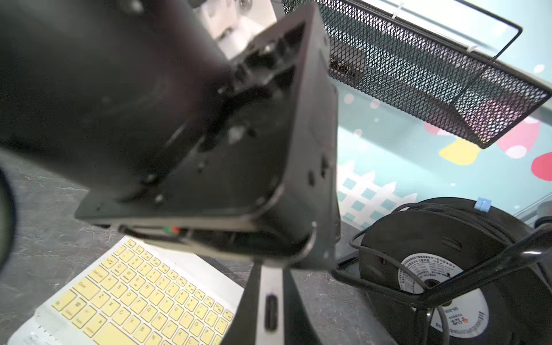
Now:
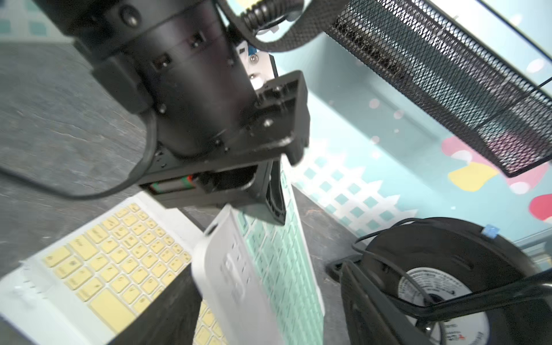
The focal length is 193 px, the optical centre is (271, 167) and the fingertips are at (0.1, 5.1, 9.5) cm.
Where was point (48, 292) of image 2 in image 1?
[58, 333]
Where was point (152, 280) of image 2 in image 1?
[151, 309]
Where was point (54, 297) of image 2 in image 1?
[64, 338]
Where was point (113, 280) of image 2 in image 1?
[114, 314]
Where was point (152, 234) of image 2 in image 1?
[148, 265]
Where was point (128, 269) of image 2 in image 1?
[128, 302]
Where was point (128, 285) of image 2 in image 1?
[128, 317]
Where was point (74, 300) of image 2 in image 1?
[81, 337]
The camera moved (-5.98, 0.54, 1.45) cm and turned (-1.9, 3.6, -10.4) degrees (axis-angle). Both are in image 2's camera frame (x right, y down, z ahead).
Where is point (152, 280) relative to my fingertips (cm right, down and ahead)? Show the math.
Same point in image 1: (151, 309)
Lens distortion: small
Corrected for the turn = (151, 309) rotated by (1.9, -3.6, 10.4) degrees = (112, 280)
Parallax in x = 112 - 152 = -40 px
Pixels from centre = 112 - 271 = -159 px
Depth = (focal length * move right - pixels from centre * move ahead) / parallax = (193 * (-5.98) - (-159) * 1.45) / (-40) = (-1154.14 - (-230.55)) / (-40) = -923.59 / (-40) = 23.1 cm
Right of the camera ≈ -14.2 cm
Down from the camera ≈ 12.7 cm
Offset = (right, down, depth) - fingertips = (-14.2, 12.7, 23.1) - (0.1, 5.1, 9.5) = (-14.3, 7.6, 13.6) cm
Between the fingers? no
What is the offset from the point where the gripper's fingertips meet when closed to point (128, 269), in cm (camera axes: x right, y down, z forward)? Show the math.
Same point in image 1: (128, 302)
Lens distortion: small
Corrected for the turn = (128, 302) rotated by (1.9, -3.6, 10.4) degrees = (89, 270)
Parallax in x = 89 - 128 = -39 px
Pixels from centre = 89 - 271 = -182 px
Depth = (focal length * move right - pixels from centre * move ahead) / parallax = (193 * (-5.98) - (-182) * 1.45) / (-39) = (-1154.14 - (-263.9)) / (-39) = -890.24 / (-39) = 22.8 cm
Right of the camera ≈ -16.9 cm
Down from the camera ≈ 11.2 cm
Offset = (right, down, depth) - fingertips = (-16.9, 11.2, 22.8) - (0.1, 5.1, 9.5) = (-17.0, 6.1, 13.3) cm
Between the fingers? no
